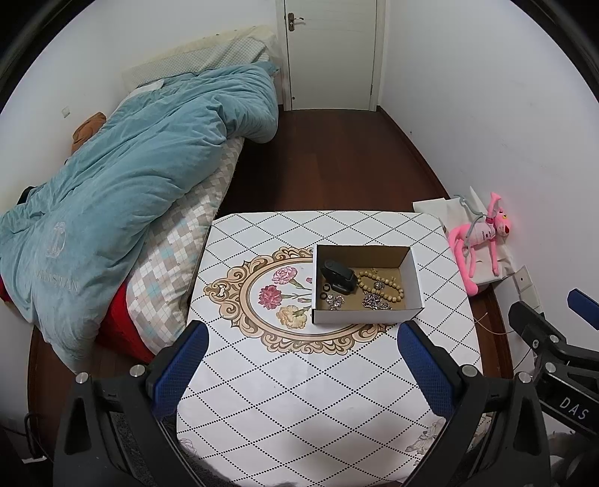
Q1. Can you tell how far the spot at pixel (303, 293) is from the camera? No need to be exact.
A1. ~0.42m

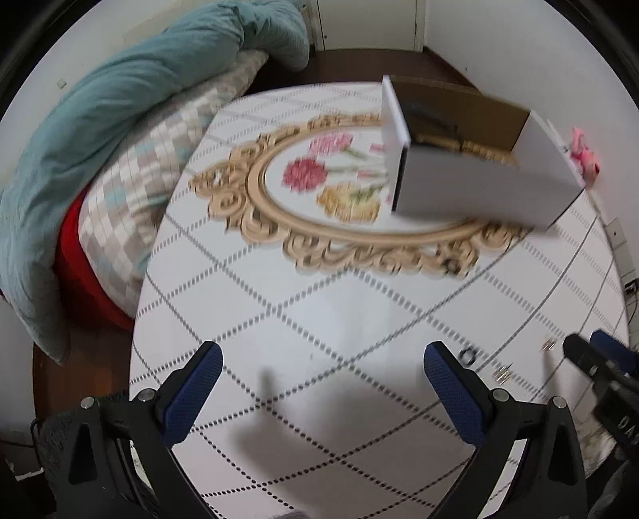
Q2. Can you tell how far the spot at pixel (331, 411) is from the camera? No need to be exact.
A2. ~0.14m

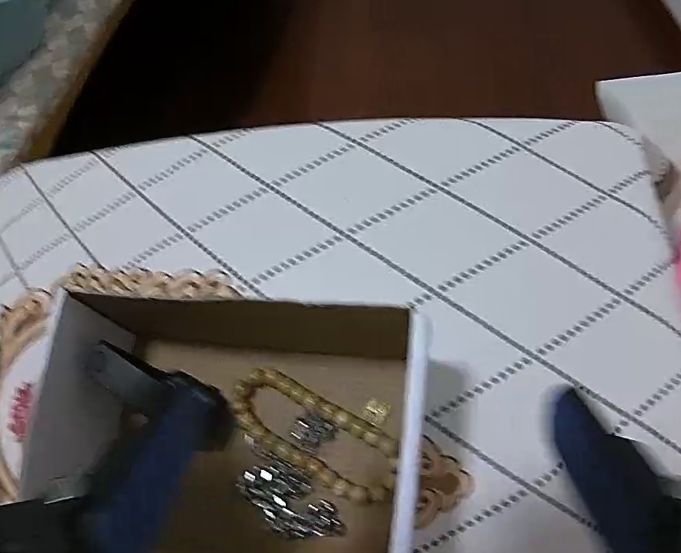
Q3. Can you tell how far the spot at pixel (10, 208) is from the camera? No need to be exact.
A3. ~0.35m

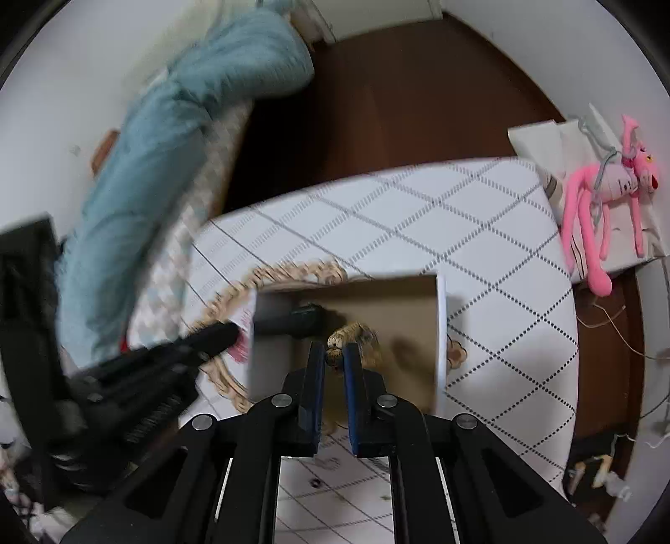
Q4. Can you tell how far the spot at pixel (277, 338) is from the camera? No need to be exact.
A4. ~0.28m

